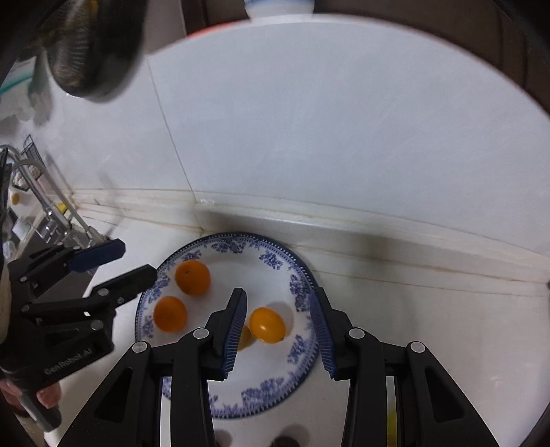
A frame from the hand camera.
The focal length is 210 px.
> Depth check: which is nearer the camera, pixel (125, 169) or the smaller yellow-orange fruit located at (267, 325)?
smaller yellow-orange fruit located at (267, 325)
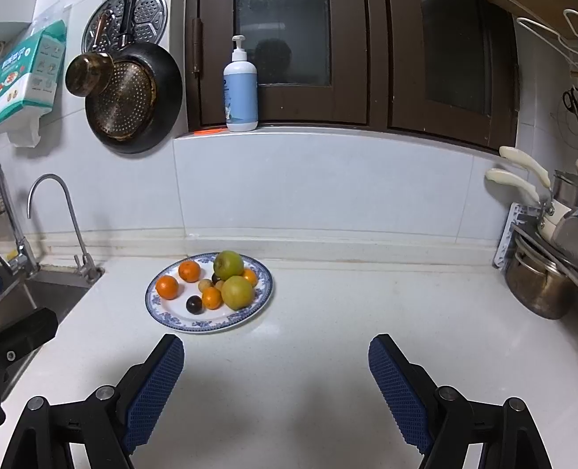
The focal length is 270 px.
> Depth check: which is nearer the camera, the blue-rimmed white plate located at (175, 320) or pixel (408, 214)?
blue-rimmed white plate located at (175, 320)
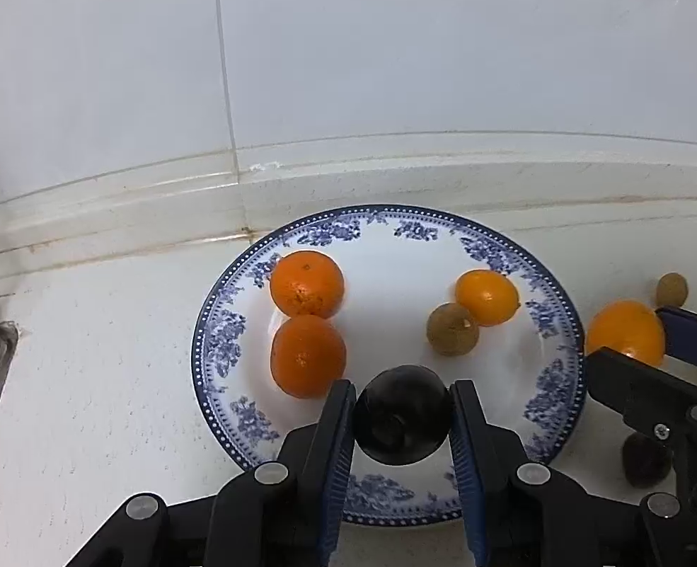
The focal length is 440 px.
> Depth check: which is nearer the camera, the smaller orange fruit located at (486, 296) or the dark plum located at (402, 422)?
dark plum
